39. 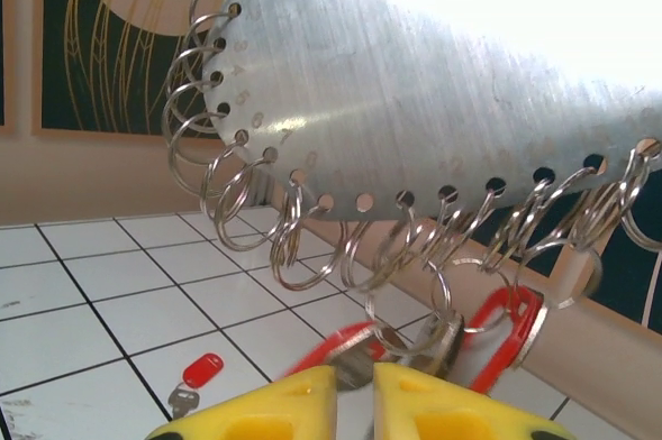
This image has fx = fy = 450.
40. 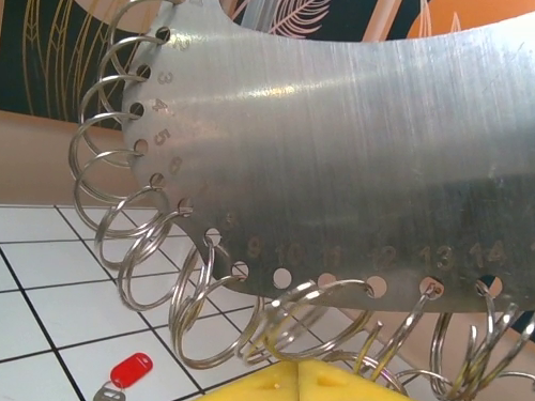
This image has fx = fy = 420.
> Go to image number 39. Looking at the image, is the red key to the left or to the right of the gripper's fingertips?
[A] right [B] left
[B] left
